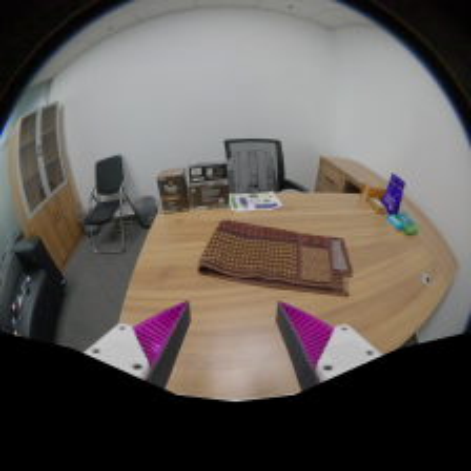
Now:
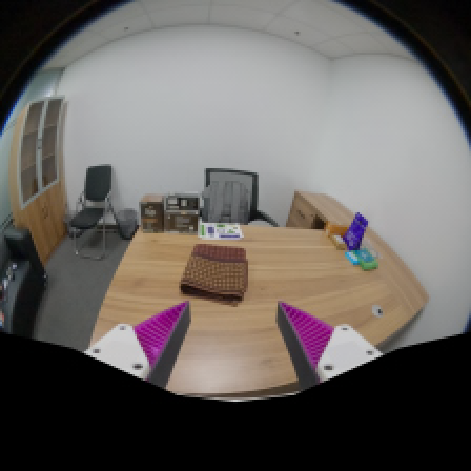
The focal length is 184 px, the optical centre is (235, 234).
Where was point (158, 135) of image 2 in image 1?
[166, 116]
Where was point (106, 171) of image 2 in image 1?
[116, 162]
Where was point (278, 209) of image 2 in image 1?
[305, 177]
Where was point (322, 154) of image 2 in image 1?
[341, 118]
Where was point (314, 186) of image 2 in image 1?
[337, 151]
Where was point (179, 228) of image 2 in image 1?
[207, 202]
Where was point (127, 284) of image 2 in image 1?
[152, 277]
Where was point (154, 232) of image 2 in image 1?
[178, 211]
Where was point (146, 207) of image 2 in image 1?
[164, 183]
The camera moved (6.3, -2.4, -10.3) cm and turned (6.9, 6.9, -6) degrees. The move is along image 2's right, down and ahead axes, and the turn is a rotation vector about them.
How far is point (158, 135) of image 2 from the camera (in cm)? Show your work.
Match in image 1: (166, 116)
Lens distortion: too large to triangulate
Depth by eye ≈ 148.7 cm
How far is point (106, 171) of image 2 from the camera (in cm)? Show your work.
Match in image 1: (116, 162)
Lens distortion: too large to triangulate
Depth by eye ≈ 144.5 cm
